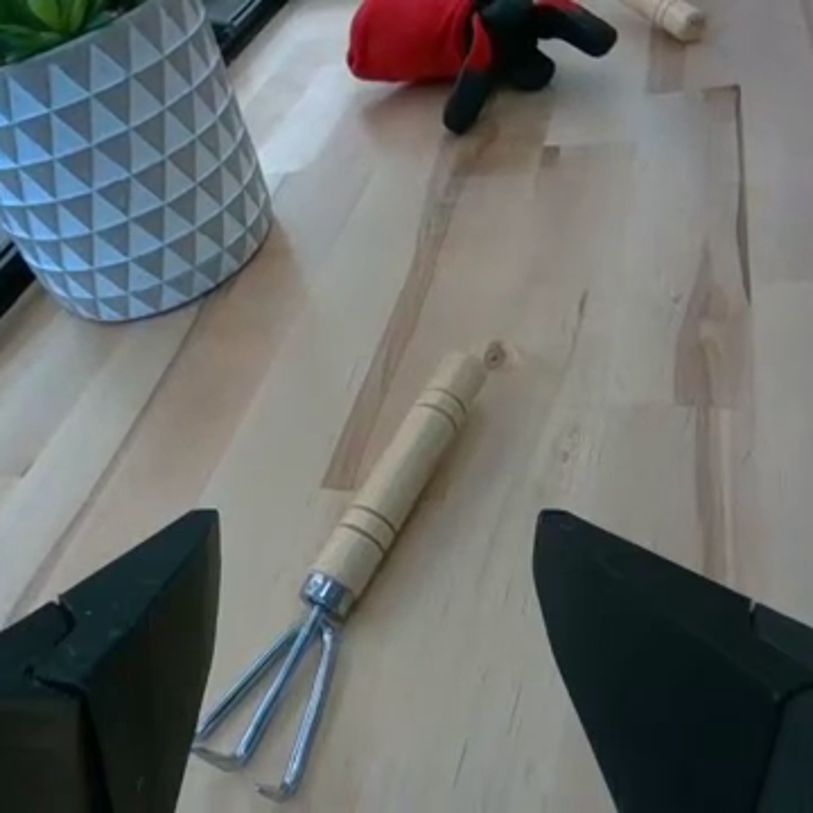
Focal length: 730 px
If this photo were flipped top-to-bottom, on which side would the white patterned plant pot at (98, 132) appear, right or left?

Left.

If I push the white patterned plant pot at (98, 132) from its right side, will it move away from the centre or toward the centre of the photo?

Away from the centre.

